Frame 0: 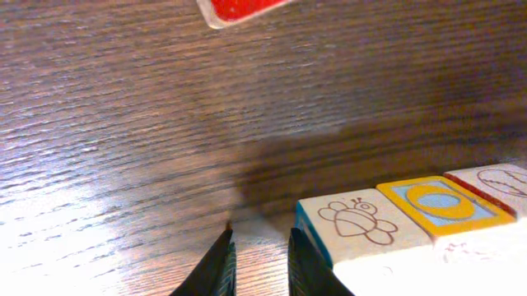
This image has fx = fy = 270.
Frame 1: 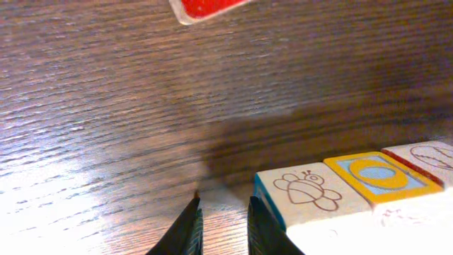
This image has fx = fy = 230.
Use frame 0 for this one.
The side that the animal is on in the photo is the right.
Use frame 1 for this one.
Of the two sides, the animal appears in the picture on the right.
